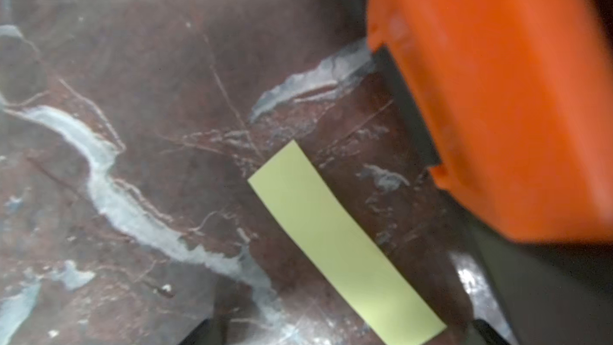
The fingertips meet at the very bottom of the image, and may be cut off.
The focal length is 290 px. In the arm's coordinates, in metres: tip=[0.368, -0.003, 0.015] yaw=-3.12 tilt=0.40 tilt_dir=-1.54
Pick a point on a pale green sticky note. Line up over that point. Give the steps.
Pale green sticky note: pixel (295, 194)
Spot straight below the gripper: (343, 328)
Offset right in the image ≈ -0.016 m
Offset up in the image ≈ 0.042 m
Image right, in the arm's axes = (cos(yaw), sin(yaw)) = (cos(-3.12), sin(-3.12)) = (-1.000, -0.022)
Image up, in the arm's axes = (-sin(yaw), cos(yaw)) = (0.022, -1.000)
Move = offset right × image right + offset up × image up = -0.016 × (-1.000, -0.022) + 0.042 × (0.022, -1.000) = (0.017, -0.042) m
Goal = tip + move = (0.368, -0.003) + (0.017, -0.042) = (0.385, -0.045) m
Distance to move = √(0.017² + (-0.042)²) = 0.045 m
Lined up to begin with (within 0.02 m)? 0.045 ≥ 0.02, so no
